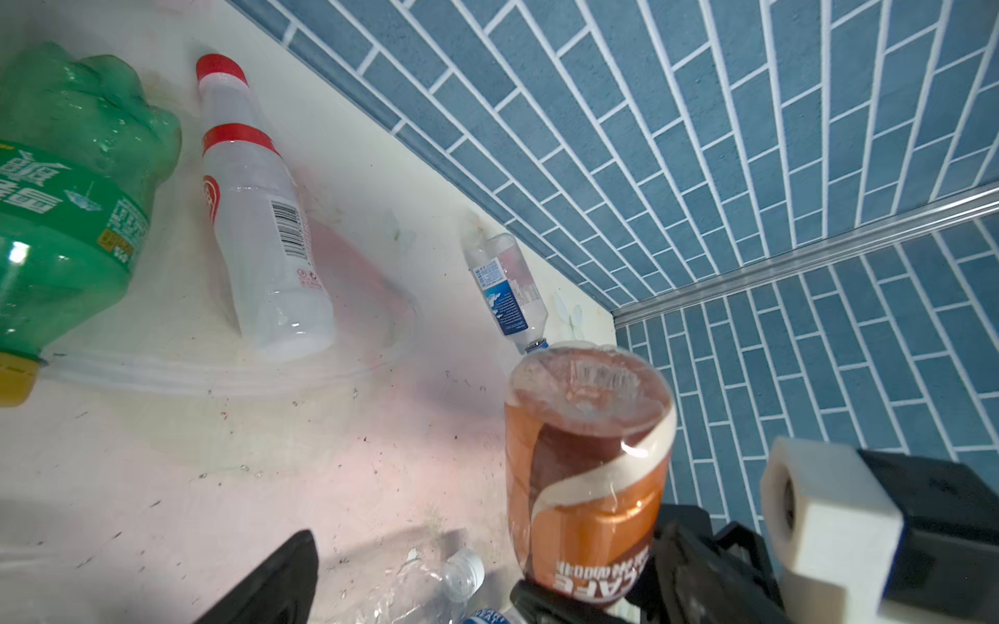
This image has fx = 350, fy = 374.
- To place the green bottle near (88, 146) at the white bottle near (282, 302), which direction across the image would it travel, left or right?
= right
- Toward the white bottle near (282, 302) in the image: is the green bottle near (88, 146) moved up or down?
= down
